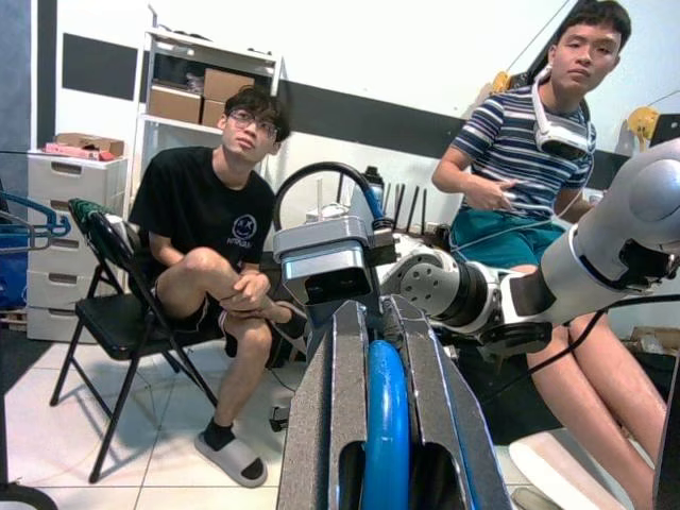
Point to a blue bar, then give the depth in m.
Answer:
(x=387, y=424), 0.067 meters
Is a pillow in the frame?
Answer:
no
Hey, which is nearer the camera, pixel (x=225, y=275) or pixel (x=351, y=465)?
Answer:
Pixel (x=225, y=275) and pixel (x=351, y=465) differ in depth, and the closer of them is pixel (x=351, y=465).
